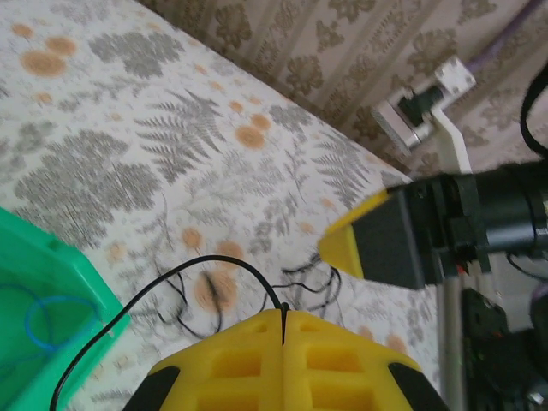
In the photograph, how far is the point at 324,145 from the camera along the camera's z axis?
50.1 centimetres

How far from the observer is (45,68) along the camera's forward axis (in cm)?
35.0

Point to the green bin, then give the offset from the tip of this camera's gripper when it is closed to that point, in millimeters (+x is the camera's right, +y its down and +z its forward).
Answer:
[50, 274], offset (-138, 7, 105)

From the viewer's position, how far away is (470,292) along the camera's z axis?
17.35 inches

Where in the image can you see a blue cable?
(46, 313)

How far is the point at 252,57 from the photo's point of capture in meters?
0.566

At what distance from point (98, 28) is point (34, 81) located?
0.444 feet

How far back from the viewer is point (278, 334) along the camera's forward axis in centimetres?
7.7

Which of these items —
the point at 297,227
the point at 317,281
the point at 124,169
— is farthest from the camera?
the point at 297,227

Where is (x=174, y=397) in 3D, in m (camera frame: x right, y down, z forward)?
(-0.017, 0.032, 0.055)

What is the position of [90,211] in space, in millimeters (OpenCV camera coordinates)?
(-161, 4, 286)

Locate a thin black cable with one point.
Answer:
[199,259]

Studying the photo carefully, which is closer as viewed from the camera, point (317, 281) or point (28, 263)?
point (28, 263)

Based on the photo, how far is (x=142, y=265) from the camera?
28.0 cm

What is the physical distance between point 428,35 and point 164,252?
0.445 m

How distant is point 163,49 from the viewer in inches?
18.12

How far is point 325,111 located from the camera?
585 millimetres

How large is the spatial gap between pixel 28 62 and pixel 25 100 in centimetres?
5.8

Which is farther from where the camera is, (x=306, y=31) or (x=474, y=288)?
(x=306, y=31)

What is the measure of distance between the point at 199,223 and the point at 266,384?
281mm
